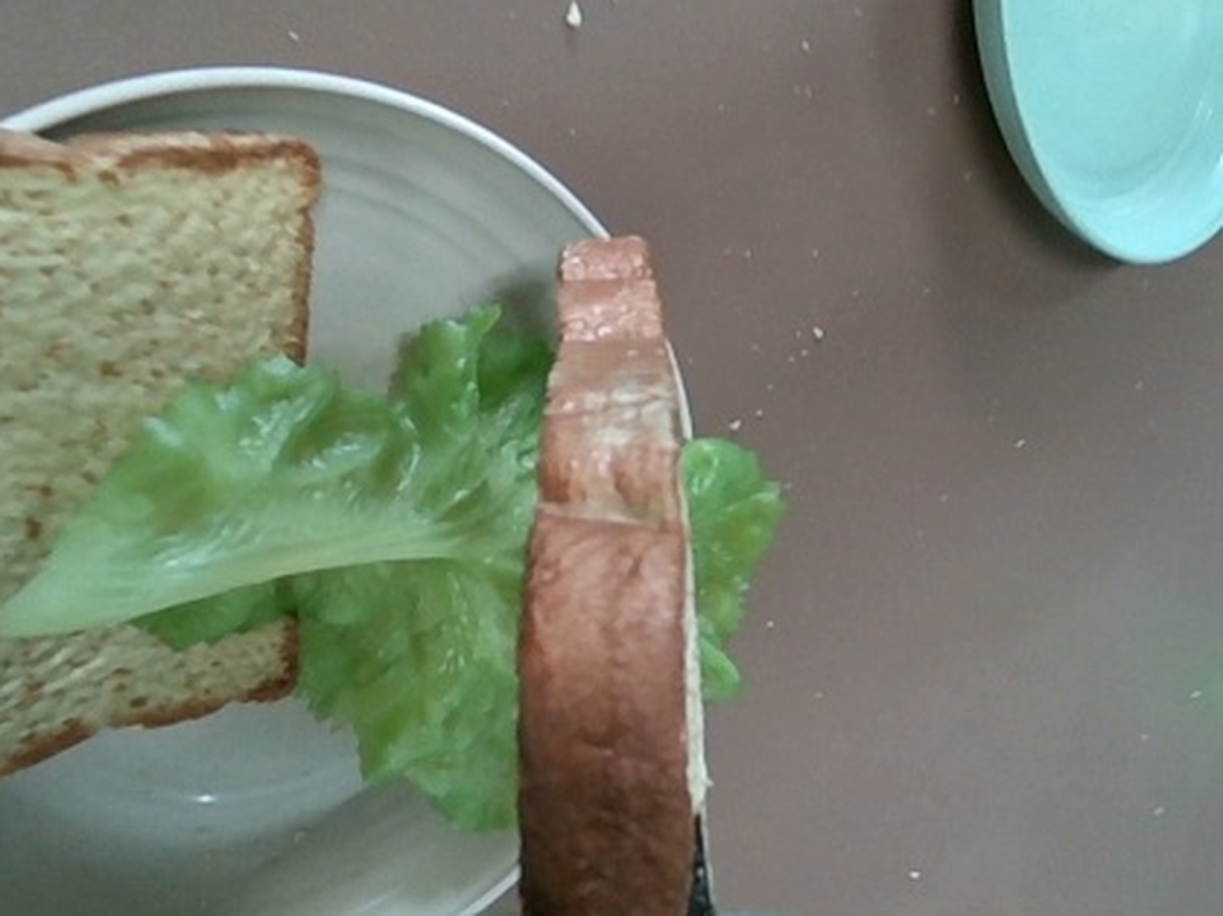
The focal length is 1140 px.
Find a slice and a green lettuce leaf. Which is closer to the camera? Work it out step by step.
Slice: at (611, 724), depth: about 11.4 cm
Green lettuce leaf: at (287, 491), depth: about 20.3 cm
Compare the depths: 11.4 < 20.3
Answer: slice
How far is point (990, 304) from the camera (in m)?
0.395
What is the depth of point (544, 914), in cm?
12.0
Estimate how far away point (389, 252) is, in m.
0.245
